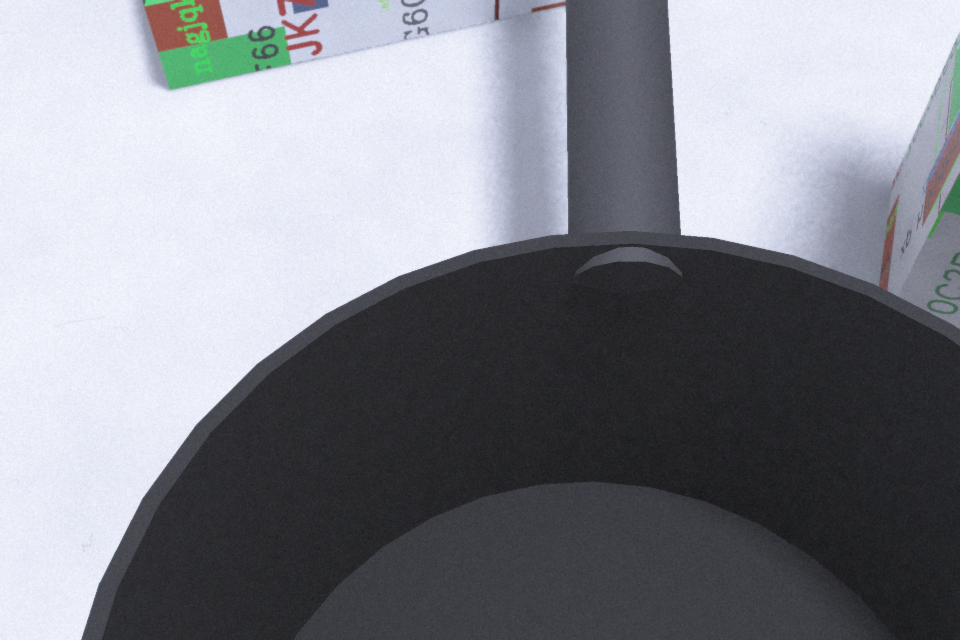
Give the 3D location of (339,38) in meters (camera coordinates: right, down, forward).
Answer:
(-0.046, -0.092, 0.368)

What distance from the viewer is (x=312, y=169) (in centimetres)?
34.5

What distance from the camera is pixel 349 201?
0.338 m

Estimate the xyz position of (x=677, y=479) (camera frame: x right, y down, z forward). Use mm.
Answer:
(48, 38, 273)

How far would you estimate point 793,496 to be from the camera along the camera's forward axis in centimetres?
25.7

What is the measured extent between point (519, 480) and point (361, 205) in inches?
4.15

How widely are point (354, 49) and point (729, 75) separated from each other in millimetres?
123

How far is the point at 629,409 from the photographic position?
0.827 feet

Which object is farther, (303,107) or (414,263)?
(303,107)

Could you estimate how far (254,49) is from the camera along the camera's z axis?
361mm

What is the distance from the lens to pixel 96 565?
0.893 feet

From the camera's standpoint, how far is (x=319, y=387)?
20.6 cm

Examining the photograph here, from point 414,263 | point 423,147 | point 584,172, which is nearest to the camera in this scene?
point 584,172

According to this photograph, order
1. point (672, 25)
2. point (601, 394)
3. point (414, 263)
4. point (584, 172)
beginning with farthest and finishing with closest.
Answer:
point (672, 25) > point (414, 263) > point (601, 394) > point (584, 172)

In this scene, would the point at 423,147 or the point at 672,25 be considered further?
the point at 672,25

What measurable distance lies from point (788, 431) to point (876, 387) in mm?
29

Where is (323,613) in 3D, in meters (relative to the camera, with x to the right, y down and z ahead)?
(-0.036, 0.068, 0.261)

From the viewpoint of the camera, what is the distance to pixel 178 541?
0.188 metres

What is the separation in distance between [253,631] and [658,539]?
0.098 metres

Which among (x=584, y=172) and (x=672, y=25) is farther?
(x=672, y=25)

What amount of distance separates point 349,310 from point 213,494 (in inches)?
1.54

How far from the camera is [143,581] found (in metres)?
0.178

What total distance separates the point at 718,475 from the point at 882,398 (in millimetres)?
58
